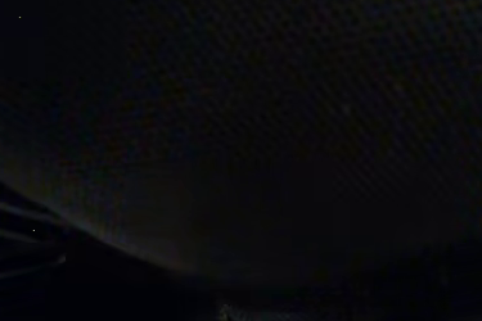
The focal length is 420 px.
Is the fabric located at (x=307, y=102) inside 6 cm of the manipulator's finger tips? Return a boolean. True
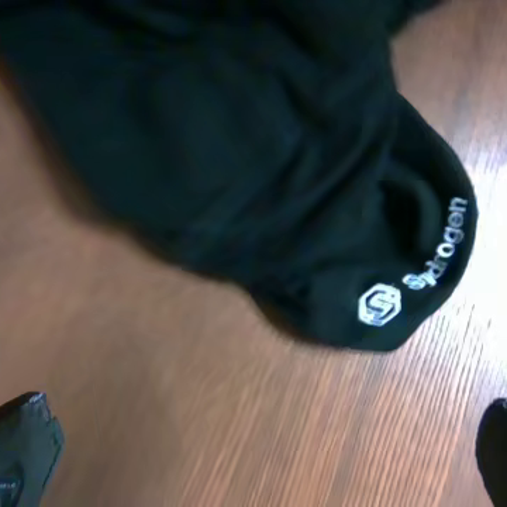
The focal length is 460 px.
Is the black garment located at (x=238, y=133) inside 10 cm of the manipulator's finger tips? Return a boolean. False
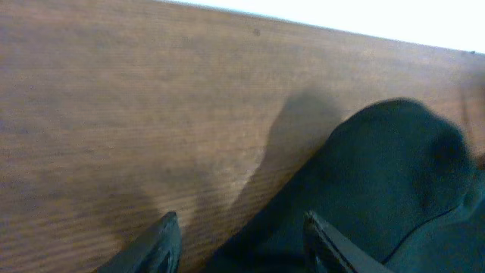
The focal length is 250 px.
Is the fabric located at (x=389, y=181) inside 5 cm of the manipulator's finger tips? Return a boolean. False
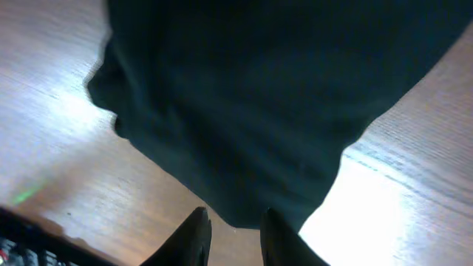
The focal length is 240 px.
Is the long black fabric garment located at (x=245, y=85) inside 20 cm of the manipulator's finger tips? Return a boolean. True
